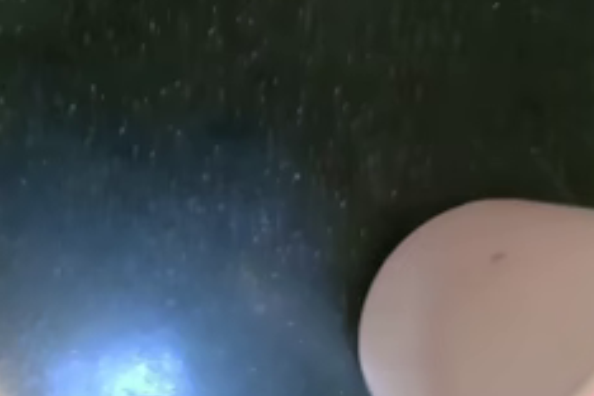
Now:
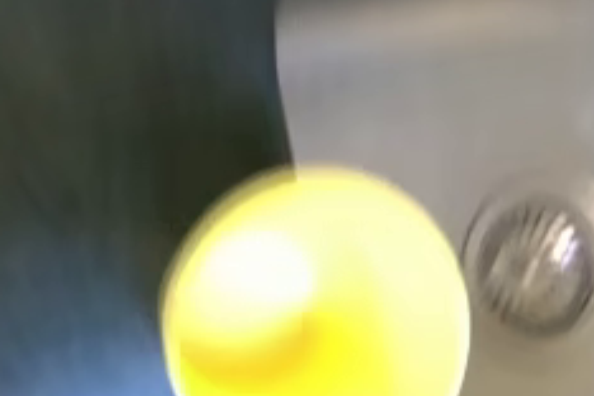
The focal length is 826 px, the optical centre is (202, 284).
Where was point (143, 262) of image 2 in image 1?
out of view
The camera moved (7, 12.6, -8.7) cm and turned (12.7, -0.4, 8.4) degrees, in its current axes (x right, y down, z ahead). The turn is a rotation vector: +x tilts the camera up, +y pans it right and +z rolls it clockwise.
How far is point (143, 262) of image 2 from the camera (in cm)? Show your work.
Same point in image 1: out of view, so can't triangulate
Estimated depth ≈ 26.5 cm
